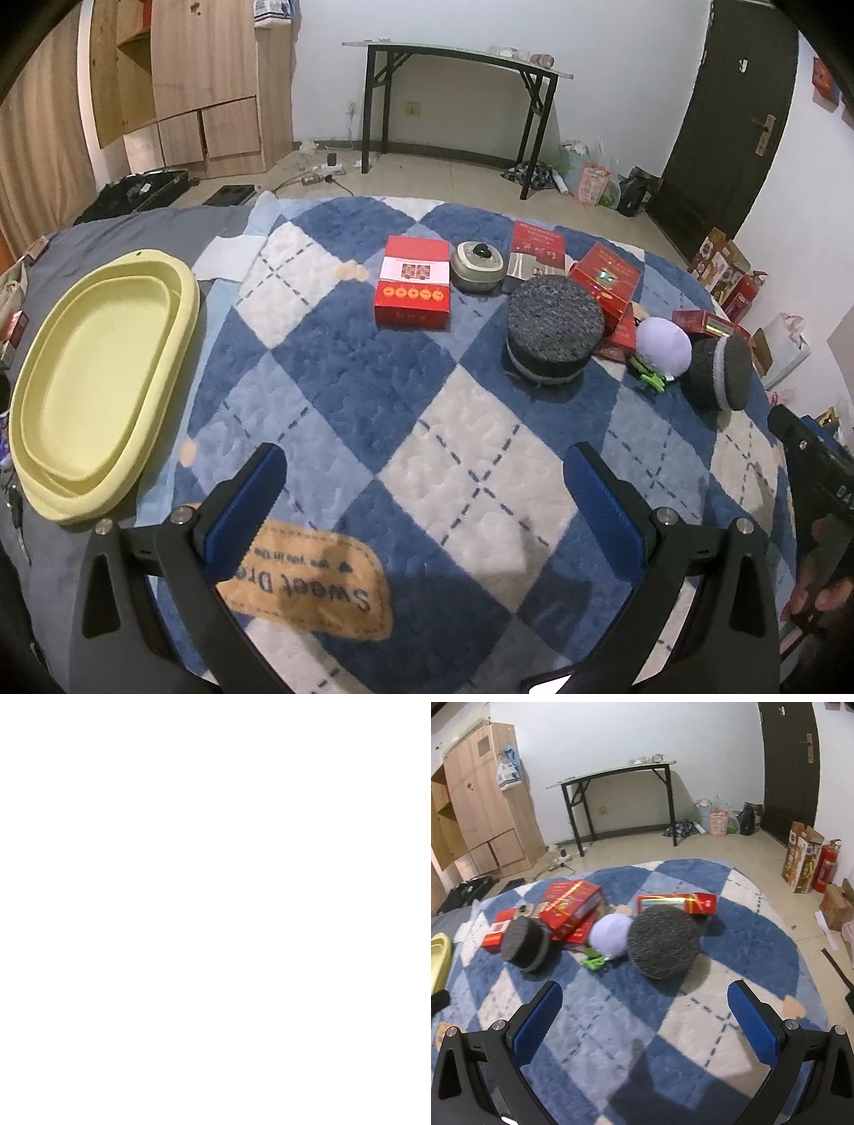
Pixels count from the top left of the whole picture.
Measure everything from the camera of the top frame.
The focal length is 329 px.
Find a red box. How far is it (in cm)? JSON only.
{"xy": [414, 289], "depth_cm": 23.5}
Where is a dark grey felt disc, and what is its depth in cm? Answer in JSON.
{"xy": [556, 329], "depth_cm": 19.0}
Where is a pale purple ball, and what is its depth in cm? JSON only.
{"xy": [665, 345], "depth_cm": 22.7}
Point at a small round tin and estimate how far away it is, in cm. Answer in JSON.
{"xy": [476, 265], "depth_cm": 26.5}
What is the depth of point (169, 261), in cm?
24.1
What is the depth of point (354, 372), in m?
0.226
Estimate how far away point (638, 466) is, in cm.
19.7
